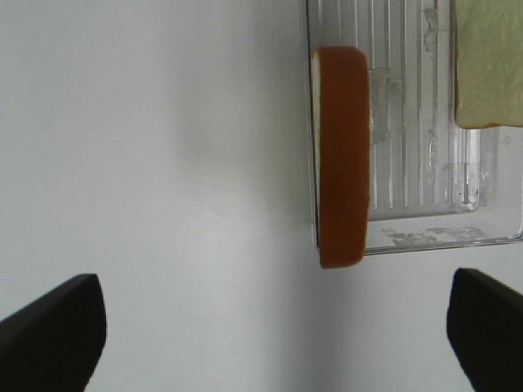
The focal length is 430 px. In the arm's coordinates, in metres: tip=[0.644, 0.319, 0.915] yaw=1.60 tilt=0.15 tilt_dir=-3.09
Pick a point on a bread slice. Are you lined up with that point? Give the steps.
Bread slice: pixel (506, 36)
Going straight down, the gripper lands at: (272, 178)
Error right in the picture ≈ 0.119 m
Error up in the picture ≈ 0.089 m
Picture right, in the arm's axes = (cos(yaw), sin(yaw)) = (cos(1.60), sin(1.60)) = (-0.029, 1.000)
Picture up, in the arm's axes = (-sin(yaw), cos(yaw)) = (-1.000, -0.029)
Move = error right × picture right + error up × picture up = 0.119 × (-0.029, 1.000) + 0.089 × (-1.000, -0.029) = (-0.092, 0.116) m
New position = tip + move = (0.644, 0.319) + (-0.092, 0.116) = (0.552, 0.435) m
Distance to move = √((-0.092)² + 0.116²) = 0.148 m
Lined up (within 0.02 m)? 0.148 ≥ 0.02, so no
